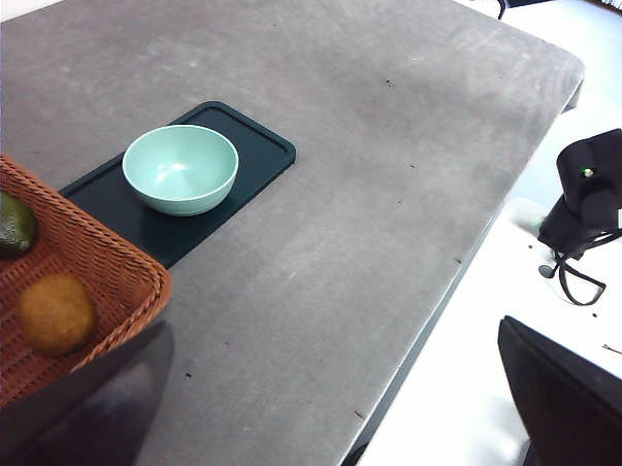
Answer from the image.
**Question:** Would cropping away the right half of the photo leave the green fruit at pixel (17, 218) in it?
**Answer:** yes

**Question:** To keep a napkin apart from the green fruit at pixel (17, 218), which side of the photo, right or left, should it be placed on?
**Answer:** right

